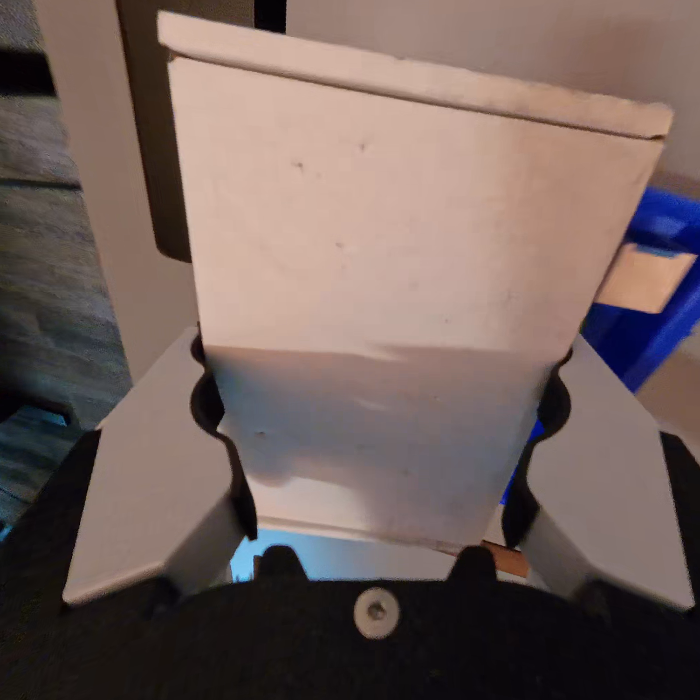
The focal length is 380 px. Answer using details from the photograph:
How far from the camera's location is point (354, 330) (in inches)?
4.10

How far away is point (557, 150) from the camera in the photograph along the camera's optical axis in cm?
7.6

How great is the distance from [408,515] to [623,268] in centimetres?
19.9

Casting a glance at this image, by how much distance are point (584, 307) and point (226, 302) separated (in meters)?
0.10

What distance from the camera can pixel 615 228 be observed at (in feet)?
0.27

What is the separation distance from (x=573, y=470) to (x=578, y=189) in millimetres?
60

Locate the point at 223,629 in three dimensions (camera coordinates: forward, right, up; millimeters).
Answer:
(49, -16, -36)

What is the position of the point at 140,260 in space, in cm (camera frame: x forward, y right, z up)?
(37.1, -19.5, 8.3)

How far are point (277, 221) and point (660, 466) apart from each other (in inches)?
3.87

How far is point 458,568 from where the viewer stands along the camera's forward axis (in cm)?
5.7

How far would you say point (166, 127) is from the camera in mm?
295

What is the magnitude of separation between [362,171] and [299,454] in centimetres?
9.3

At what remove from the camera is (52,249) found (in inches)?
54.88

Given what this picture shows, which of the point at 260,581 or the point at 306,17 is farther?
the point at 306,17

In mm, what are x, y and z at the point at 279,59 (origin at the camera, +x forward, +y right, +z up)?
(75, -13, 56)

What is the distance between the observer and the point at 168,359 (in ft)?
0.36

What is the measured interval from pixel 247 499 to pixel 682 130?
0.977 ft

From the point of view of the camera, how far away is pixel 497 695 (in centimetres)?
4.1

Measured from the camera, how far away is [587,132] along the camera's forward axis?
0.07 meters

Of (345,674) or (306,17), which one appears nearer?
(345,674)
